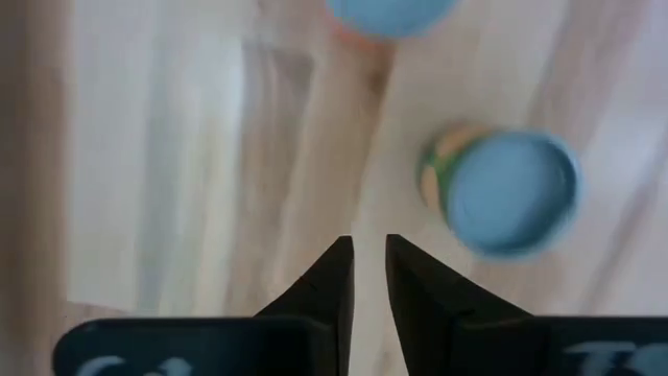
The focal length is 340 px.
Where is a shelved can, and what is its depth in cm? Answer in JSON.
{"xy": [499, 179], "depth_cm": 16.6}
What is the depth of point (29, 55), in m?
0.182
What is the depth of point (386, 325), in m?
0.248
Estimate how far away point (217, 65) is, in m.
0.190
